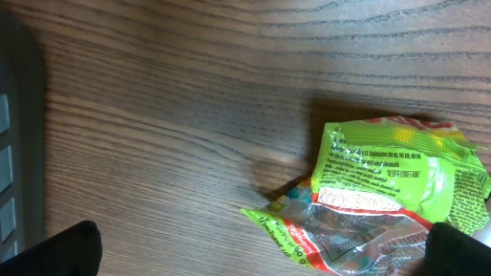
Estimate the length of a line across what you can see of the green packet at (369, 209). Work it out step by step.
Physical span ≈ 12.5 cm
Opposite edges: (313, 267), (453, 126)
Apparent span = √((453 − 313)² + (267 − 126)²) = 199 px
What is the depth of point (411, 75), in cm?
19.1
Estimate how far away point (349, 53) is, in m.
0.19
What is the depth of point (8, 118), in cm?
17.1
